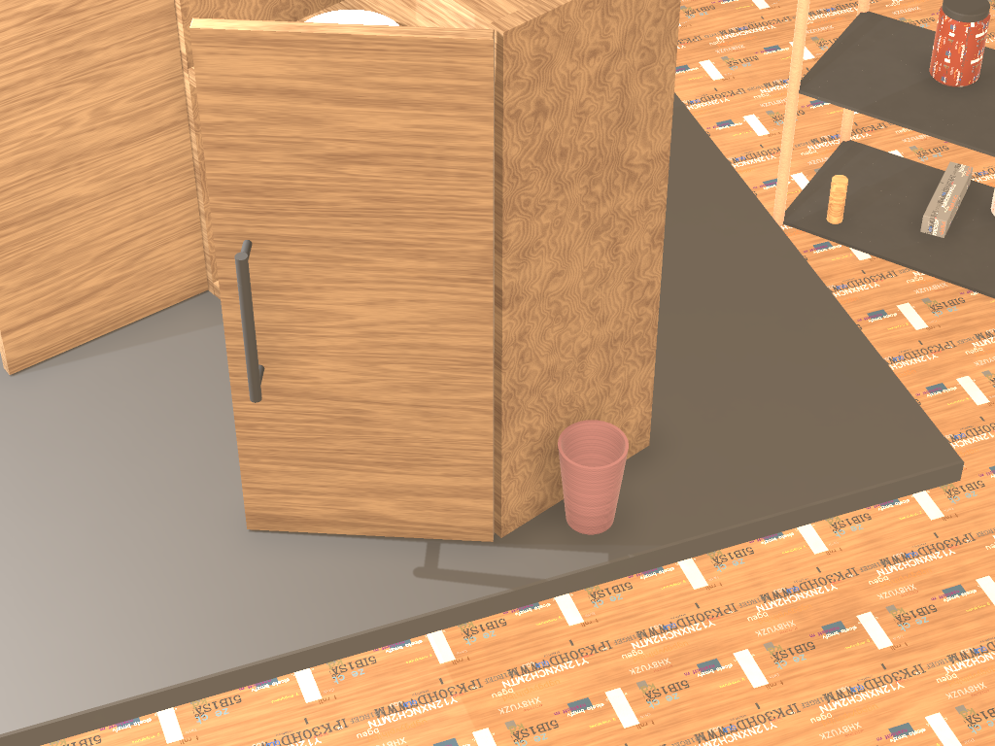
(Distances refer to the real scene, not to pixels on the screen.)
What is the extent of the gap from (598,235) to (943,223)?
75.17 inches

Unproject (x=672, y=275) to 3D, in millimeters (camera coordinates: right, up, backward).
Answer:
(195, 109, -2307)

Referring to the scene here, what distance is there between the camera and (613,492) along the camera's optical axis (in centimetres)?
197.8

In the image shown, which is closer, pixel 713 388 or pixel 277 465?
pixel 277 465

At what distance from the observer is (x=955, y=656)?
295.0 centimetres

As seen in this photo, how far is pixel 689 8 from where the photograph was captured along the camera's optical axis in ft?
13.83

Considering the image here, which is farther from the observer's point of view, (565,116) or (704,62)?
(704,62)

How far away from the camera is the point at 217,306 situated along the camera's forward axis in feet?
7.44

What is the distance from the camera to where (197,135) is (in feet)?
7.02

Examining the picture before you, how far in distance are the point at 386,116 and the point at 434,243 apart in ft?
0.44

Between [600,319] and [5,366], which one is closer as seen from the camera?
[600,319]

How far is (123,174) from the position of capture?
2120mm

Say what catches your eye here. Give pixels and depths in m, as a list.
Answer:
- cup (592, 473): 1.944 m

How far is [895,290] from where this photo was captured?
3.55 m

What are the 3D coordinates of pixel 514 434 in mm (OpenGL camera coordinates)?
(16, -57, -1931)

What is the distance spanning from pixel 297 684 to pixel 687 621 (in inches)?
22.30

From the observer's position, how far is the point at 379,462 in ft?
6.37

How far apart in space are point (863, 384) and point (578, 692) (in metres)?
0.89
